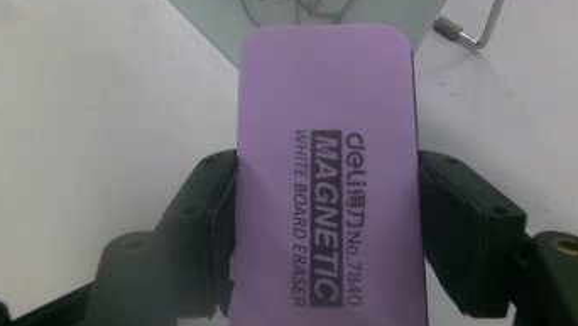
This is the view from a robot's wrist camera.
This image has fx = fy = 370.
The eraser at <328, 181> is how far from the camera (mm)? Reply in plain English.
The range from the camera to the eraser at <328, 181> is 83mm.

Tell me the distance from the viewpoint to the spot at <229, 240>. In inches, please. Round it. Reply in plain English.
The spot at <229, 240> sits 3in from the camera.

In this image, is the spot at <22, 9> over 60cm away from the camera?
No

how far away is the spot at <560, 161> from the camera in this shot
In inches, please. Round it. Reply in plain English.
Looking through the camera, the spot at <560, 161> is about 8in away.

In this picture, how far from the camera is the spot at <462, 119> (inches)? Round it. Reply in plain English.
In this image, the depth of the spot at <462, 119> is roughly 8in.

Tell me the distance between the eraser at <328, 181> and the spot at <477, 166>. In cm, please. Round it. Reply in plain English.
The distance of the eraser at <328, 181> from the spot at <477, 166> is about 14cm.

